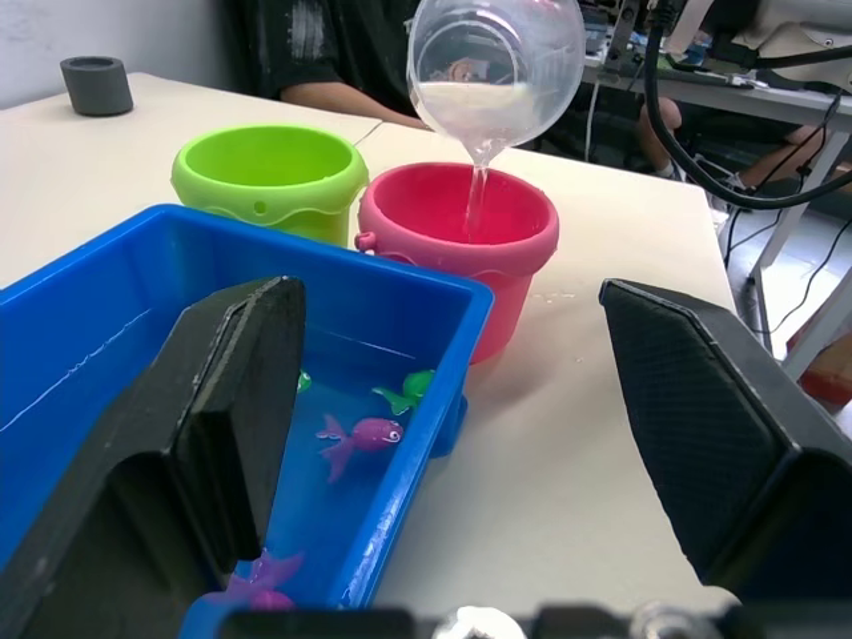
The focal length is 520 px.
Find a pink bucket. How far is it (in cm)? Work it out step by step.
Position in the image: (416, 203)
Edge pixels: (397, 168), (526, 296)
Span in pixels = √((526 − 397)² + (296 − 168)²) = 182 px
True span ≈ 11.9 cm
Depth = focal length × true span / span in pixels = 520 × 11.9 / 182 = 34.0 cm
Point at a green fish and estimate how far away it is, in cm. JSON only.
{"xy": [409, 386], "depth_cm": 28.1}
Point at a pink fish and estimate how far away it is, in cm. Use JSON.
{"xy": [374, 433], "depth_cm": 25.8}
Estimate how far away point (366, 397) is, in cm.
28.5
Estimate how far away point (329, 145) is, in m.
0.365
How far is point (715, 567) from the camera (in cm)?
6.6
